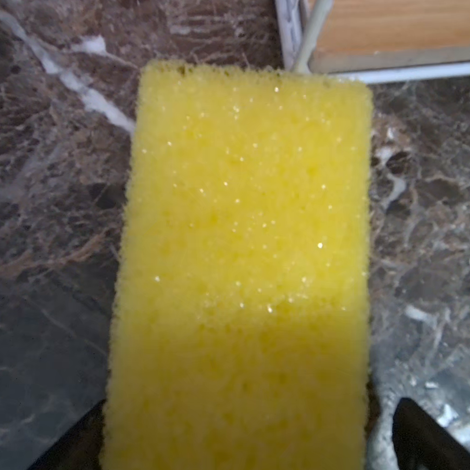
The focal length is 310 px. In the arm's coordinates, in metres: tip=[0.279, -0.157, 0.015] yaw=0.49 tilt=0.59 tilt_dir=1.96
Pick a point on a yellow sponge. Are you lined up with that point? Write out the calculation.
Yellow sponge: pixel (220, 128)
Going straight down, the gripper lands at: (248, 408)
Error right in the picture ≈ -0.009 m
Error up in the picture ≈ 0.075 m
Picture right, in the arm's axes = (cos(yaw), sin(yaw)) = (cos(0.49), sin(0.49)) = (0.882, 0.471)
Picture up, in the arm's axes = (-sin(yaw), cos(yaw)) = (-0.471, 0.882)
Move = error right × picture right + error up × picture up = -0.009 × (0.882, 0.471) + 0.075 × (-0.471, 0.882) = (-0.043, 0.062) m
Target = tip + move = (0.279, -0.157) + (-0.043, 0.062) = (0.236, -0.095) m
Length of the move = √((-0.043)² + 0.062²) = 0.075 m
Lined up (within 0.02 m)? 0.075 ≥ 0.02, so no
